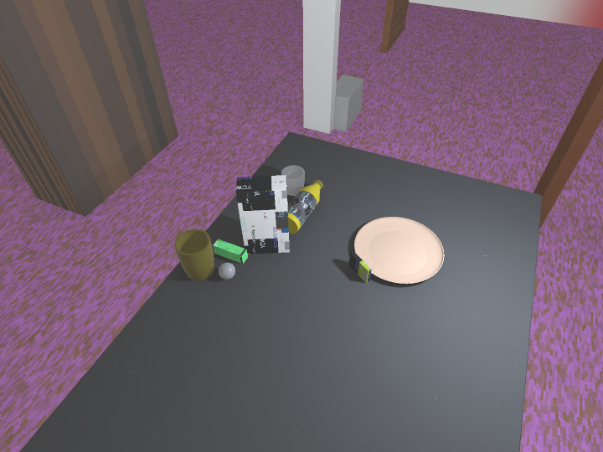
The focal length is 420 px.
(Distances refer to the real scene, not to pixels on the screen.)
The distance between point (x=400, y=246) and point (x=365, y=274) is 154 mm.
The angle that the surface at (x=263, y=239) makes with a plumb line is 0°.
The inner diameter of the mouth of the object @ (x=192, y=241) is 73 mm.
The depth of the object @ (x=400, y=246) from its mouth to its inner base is 16 mm.
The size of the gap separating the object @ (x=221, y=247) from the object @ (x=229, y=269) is 27 mm.
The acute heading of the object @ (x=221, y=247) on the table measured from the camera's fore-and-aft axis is 65°.
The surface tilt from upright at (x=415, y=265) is 90°.
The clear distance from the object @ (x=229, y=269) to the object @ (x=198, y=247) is 17 mm.
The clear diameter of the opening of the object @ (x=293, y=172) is 59 mm.
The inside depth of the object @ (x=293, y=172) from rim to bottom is 62 mm.
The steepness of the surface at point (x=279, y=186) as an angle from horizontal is 1°.
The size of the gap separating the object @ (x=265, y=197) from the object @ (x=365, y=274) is 154 mm.
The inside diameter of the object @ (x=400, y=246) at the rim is 220 mm.
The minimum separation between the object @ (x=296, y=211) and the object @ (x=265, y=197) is 10 mm.
